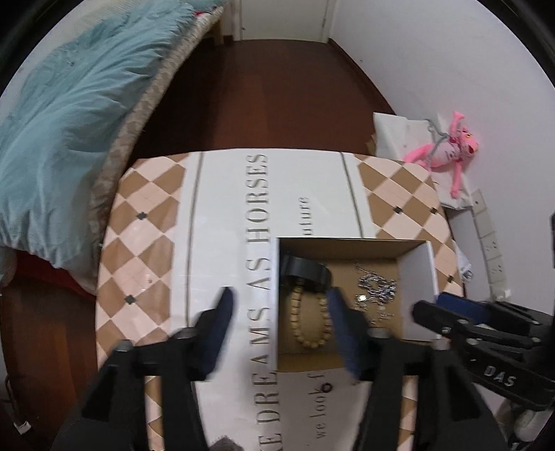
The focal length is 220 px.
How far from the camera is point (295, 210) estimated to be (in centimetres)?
28.3

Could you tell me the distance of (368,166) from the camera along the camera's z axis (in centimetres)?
32.5

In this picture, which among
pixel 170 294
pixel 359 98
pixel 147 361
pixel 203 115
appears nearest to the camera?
pixel 147 361

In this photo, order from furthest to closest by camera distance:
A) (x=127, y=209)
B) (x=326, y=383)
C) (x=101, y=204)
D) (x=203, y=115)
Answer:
(x=203, y=115) > (x=101, y=204) > (x=127, y=209) > (x=326, y=383)

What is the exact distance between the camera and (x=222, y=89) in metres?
1.088

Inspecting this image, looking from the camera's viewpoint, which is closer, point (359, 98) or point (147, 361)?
point (147, 361)

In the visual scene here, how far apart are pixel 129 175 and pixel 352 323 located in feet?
1.219

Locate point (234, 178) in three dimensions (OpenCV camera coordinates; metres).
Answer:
(-0.061, -0.067, 0.298)

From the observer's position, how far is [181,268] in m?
0.243

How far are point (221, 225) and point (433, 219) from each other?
1.092 ft

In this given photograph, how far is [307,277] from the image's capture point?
18.9 centimetres

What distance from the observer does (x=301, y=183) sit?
0.987 ft

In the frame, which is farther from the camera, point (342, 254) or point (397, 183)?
point (397, 183)

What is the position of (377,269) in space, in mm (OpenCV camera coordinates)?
(129, 56, 254)

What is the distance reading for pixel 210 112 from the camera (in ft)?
3.255

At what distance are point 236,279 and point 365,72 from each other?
1633 mm

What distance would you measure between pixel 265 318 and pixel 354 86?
1.553 metres

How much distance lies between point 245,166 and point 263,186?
0.149ft

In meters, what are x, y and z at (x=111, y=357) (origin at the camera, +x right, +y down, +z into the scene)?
(-0.067, 0.052, 0.055)

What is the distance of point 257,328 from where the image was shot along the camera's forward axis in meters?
0.222

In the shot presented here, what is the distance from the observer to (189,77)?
115.4cm

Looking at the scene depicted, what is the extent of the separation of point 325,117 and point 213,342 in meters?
1.160

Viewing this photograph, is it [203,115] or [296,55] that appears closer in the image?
[203,115]
